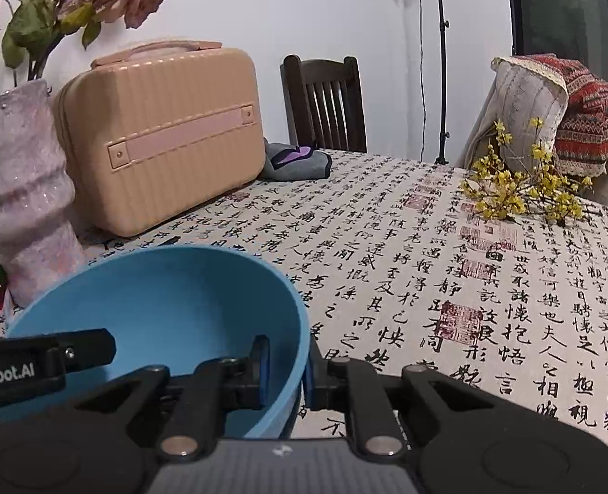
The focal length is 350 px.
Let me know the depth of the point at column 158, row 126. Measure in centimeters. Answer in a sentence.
The point at column 158, row 126 lies at roughly 40.6 cm from the camera.

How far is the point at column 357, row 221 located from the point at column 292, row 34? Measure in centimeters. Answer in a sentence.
The actual distance between the point at column 357, row 221 and the point at column 292, row 34 is close to 69.3 cm.

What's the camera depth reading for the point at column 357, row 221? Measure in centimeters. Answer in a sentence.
From the viewpoint of this photo, the point at column 357, row 221 is 45.0 cm away.

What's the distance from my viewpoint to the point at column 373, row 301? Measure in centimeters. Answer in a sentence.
Along the camera's viewing axis, the point at column 373, row 301 is 30.7 cm out.

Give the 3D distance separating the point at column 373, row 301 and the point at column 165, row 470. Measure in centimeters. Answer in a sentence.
The segment joining the point at column 373, row 301 and the point at column 165, row 470 has a length of 27.5 cm.

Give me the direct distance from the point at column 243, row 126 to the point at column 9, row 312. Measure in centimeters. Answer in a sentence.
The segment joining the point at column 243, row 126 and the point at column 9, row 312 has a length of 43.3 cm.

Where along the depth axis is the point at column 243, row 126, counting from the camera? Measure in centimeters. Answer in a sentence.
In this image, the depth of the point at column 243, row 126 is roughly 52.9 cm.

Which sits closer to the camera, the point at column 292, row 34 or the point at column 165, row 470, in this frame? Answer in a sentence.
Weighing the point at column 292, row 34 against the point at column 165, row 470 for camera distance, the nearer is the point at column 165, row 470.

